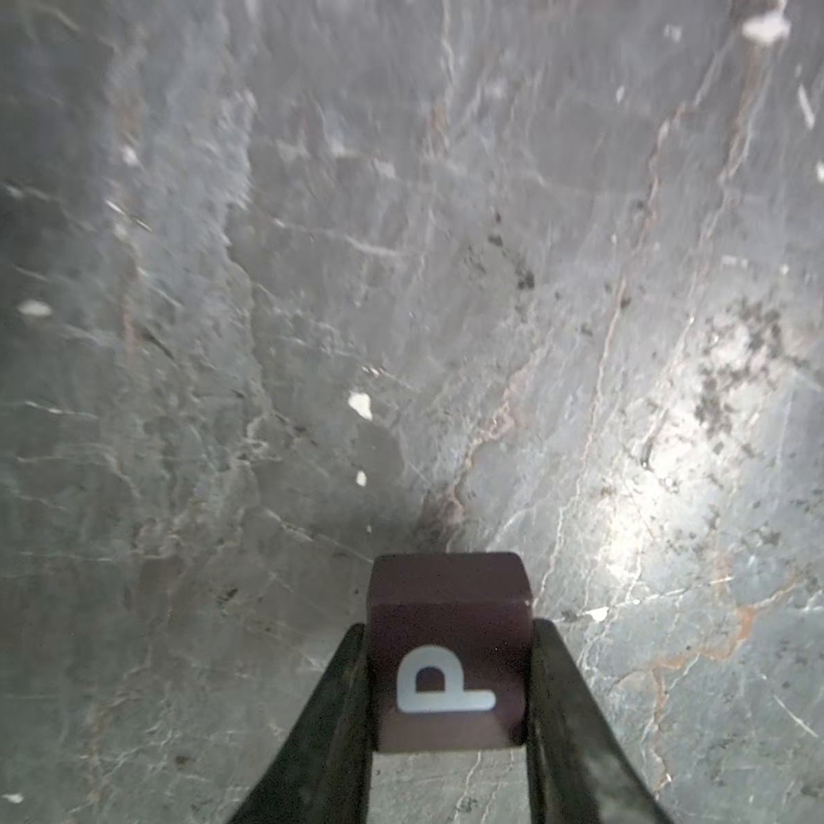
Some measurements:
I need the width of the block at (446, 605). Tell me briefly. Maybe 0.029 metres.
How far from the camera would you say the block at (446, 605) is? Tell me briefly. 0.081 metres or so.
